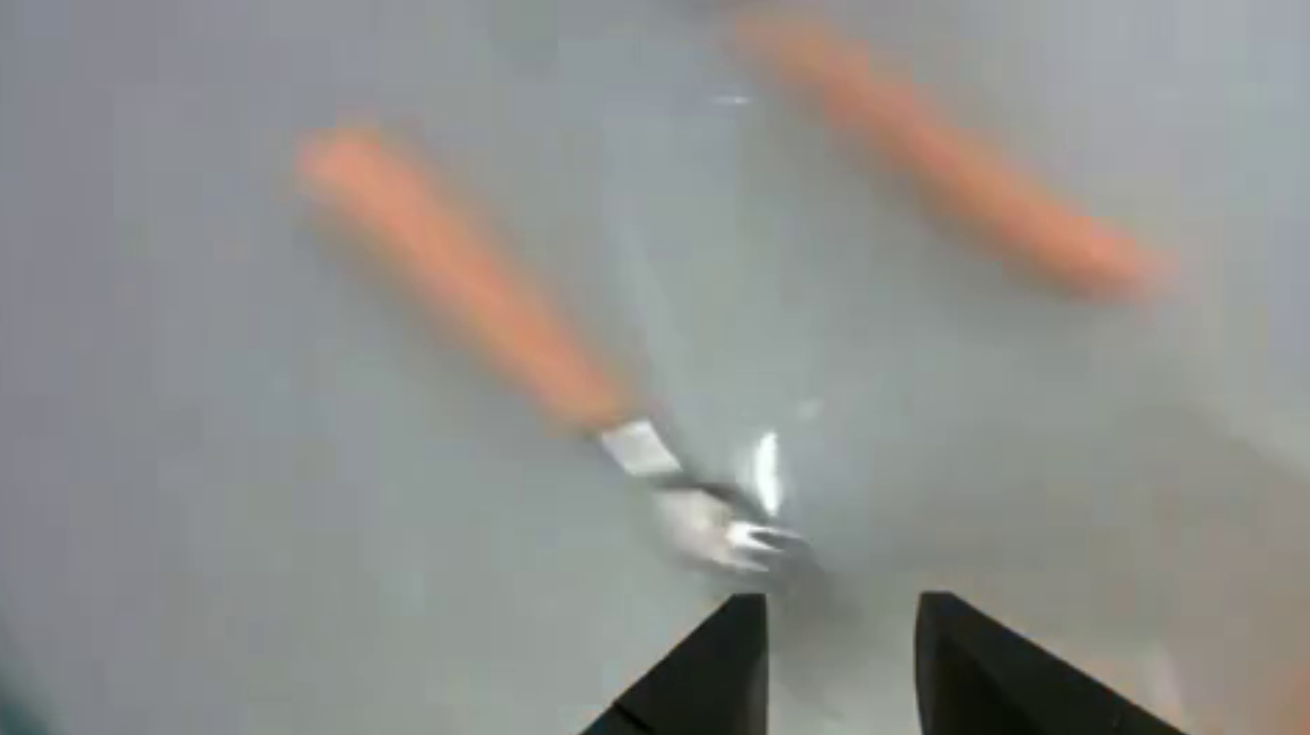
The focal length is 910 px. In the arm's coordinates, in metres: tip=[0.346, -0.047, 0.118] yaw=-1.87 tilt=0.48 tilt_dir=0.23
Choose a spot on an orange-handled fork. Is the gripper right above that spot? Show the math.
Orange-handled fork: pixel (370, 184)
Where the gripper would land: (944, 582)
Gap right in the image ~ -0.160 m
Gap up in the image ~ 0.113 m
Image right, in the arm's axes = (cos(yaw), sin(yaw)) = (cos(-1.87), sin(-1.87)) = (-0.295, -0.956)
Image up, in the arm's axes = (-sin(yaw), cos(yaw)) = (0.956, -0.295)
Move = gap right * image right + gap up * image up = -0.160 * (-0.295, -0.956) + 0.113 * (0.956, -0.295) = (0.155, 0.120) m
Target = tip + move = (0.346, -0.047) + (0.155, 0.120) = (0.501, 0.073) m
Distance to move = sqrt(0.155**2 + 0.120**2) = 0.196 m
Lined up (within 0.02 m)? 0.196 >= 0.02, so no
